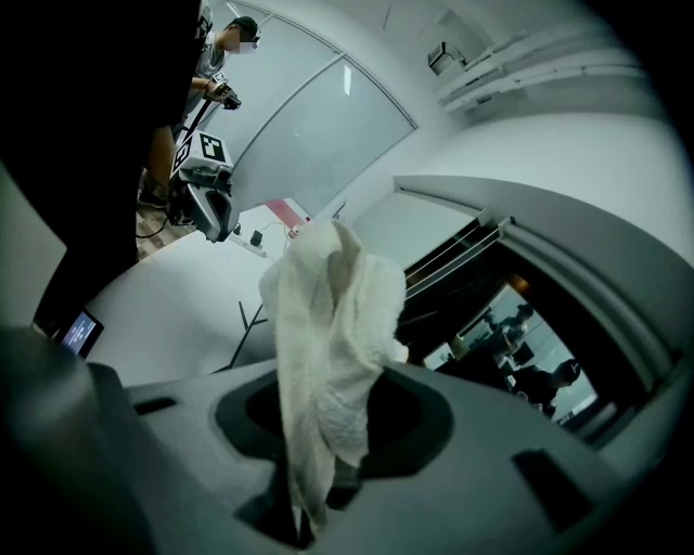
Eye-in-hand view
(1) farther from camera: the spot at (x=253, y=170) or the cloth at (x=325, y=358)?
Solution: The spot at (x=253, y=170).
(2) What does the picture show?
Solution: A fisheye view of a gripper holding a whitish cloth over a white table, with a person holding another device at the upper left and more people visible at the right.
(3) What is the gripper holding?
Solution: A whitish cloth
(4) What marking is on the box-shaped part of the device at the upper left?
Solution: Black-and-white square marker patterns
